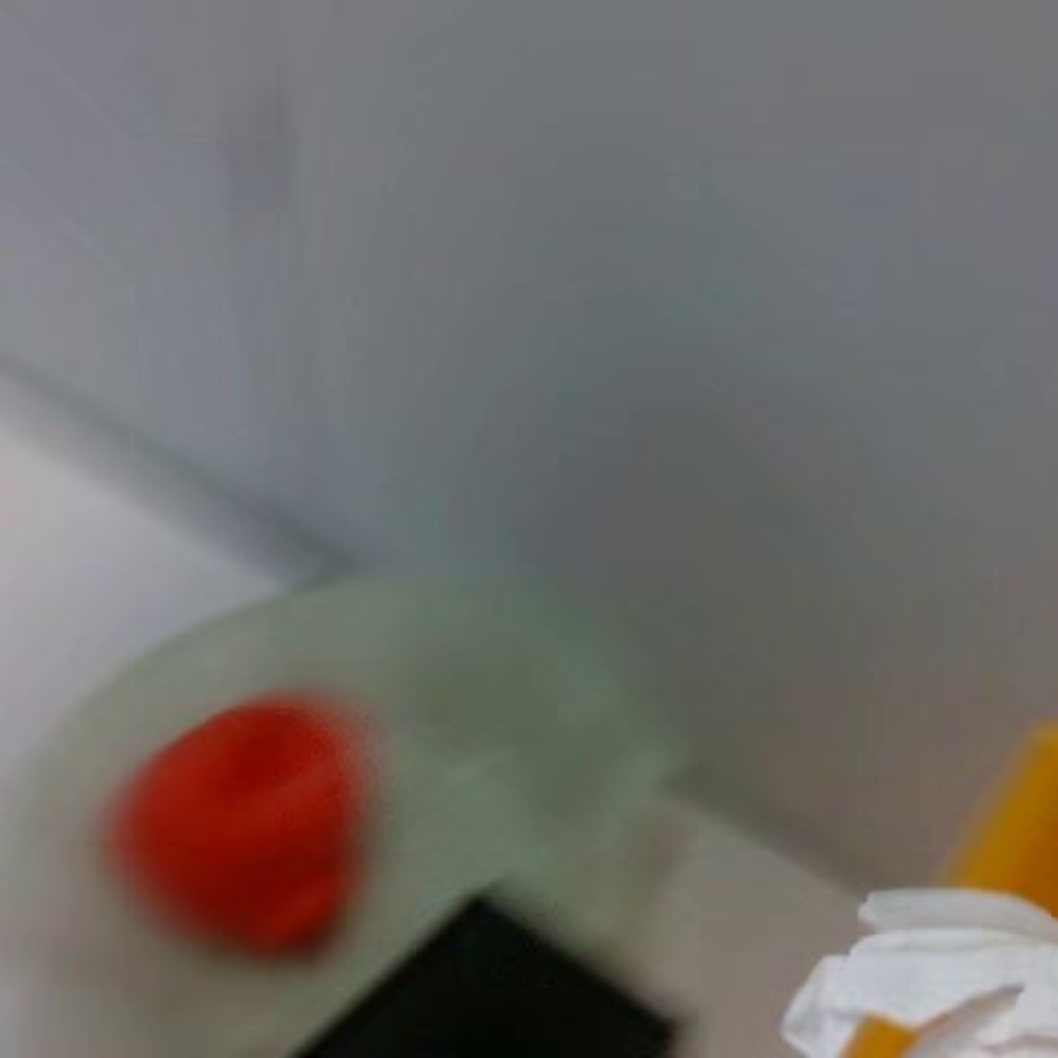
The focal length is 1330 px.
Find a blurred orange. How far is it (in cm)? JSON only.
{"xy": [241, 818], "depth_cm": 43.6}
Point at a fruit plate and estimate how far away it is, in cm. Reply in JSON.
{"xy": [545, 706], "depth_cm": 53.1}
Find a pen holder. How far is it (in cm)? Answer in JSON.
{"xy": [490, 992], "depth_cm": 32.5}
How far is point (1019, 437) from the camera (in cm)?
36.9
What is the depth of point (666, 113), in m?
0.389
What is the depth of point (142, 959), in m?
0.455
